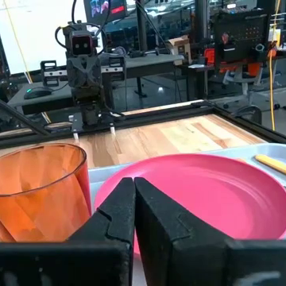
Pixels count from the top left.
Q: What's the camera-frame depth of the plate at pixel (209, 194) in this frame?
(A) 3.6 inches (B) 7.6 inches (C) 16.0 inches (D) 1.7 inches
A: C
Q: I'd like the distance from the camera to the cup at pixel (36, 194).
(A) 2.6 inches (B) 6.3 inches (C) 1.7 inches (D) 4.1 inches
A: B
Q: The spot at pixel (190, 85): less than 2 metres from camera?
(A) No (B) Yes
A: A
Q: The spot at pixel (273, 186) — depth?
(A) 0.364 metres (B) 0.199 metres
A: A
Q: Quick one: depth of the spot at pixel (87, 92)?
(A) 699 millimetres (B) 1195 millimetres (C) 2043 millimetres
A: A
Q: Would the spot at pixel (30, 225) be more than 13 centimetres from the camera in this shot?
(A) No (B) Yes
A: B
